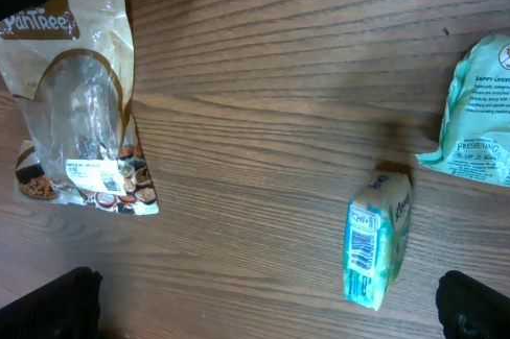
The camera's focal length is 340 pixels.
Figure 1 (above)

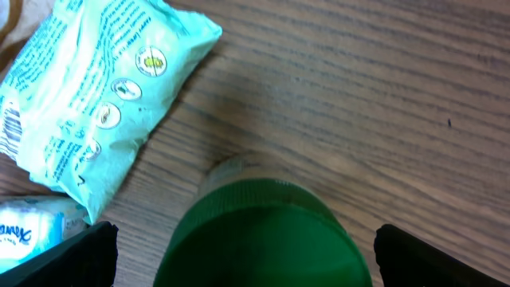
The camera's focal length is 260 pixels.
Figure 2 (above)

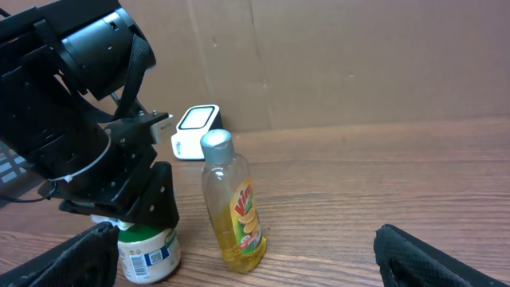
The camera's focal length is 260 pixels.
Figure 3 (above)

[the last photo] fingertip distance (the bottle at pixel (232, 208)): 17 cm.
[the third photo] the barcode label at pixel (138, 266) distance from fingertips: 24 cm.
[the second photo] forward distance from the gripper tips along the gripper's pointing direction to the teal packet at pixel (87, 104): 5 cm.
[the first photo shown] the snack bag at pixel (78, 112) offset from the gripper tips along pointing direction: 22 cm.
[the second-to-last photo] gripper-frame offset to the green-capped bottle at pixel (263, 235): 0 cm right, 2 cm up, 2 cm back.
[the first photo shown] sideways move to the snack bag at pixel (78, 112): 18 cm left.
